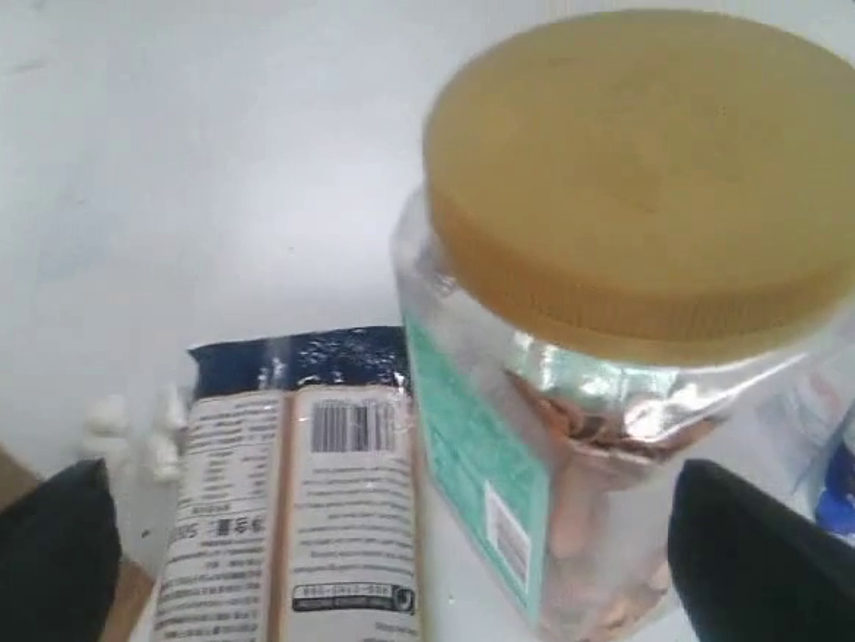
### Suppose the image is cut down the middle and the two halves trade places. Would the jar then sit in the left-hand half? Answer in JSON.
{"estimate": "yes"}

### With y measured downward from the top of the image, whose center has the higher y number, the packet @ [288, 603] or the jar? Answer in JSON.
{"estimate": "the packet"}

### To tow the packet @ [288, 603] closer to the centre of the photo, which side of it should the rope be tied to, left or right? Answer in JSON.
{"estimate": "right"}

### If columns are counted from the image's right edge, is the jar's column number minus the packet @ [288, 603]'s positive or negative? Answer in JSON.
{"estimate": "negative"}

